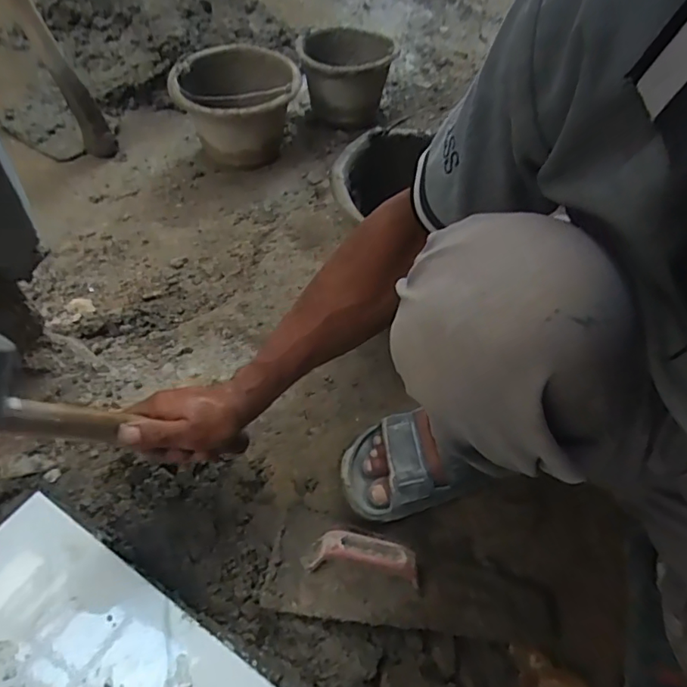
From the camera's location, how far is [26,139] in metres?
1.13

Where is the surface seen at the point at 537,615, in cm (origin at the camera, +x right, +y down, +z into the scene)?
(20.0, 28.1, 53.7)

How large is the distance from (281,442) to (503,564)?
28.1 cm

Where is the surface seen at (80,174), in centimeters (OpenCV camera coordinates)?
(-54.5, -35.1, 107.9)

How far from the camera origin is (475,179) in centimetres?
33.0

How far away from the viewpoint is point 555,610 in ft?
1.80

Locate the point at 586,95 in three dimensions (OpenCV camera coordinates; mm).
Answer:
(107, -109, 228)

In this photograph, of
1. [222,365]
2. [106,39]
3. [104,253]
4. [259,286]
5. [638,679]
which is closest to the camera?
[638,679]

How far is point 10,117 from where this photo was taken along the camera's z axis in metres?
1.14

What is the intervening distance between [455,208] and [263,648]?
1.418 feet

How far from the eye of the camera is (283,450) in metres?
0.62

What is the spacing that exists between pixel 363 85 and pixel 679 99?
1067 millimetres

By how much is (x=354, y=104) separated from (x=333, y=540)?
1.01m

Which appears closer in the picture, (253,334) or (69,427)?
(69,427)

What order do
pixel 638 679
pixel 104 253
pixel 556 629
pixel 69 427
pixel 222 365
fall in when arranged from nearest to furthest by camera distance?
pixel 69 427
pixel 638 679
pixel 556 629
pixel 222 365
pixel 104 253

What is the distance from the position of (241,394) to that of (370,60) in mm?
942

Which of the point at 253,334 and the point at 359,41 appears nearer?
the point at 253,334

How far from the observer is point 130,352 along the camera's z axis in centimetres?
69.5

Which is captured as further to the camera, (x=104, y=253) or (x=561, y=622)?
(x=104, y=253)

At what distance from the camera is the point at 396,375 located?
2.281 feet

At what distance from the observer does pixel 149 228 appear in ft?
3.28

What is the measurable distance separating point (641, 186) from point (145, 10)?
5.045 ft

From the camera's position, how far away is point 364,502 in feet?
1.85
